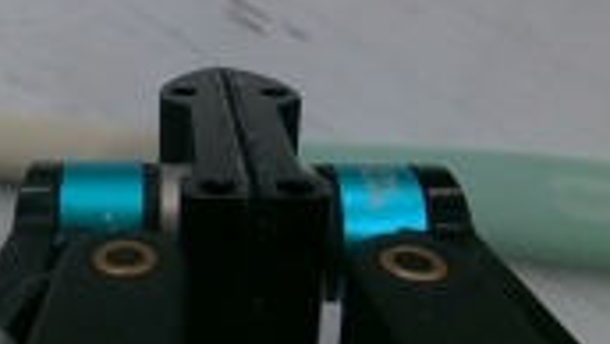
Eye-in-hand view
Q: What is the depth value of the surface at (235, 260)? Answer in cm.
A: 7.5
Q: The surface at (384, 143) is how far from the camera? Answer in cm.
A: 13.6
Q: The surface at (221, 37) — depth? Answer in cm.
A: 13.7
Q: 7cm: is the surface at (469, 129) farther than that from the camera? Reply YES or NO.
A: YES.
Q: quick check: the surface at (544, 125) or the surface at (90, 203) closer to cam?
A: surface at (90, 203)
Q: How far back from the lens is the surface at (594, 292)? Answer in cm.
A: 13.5
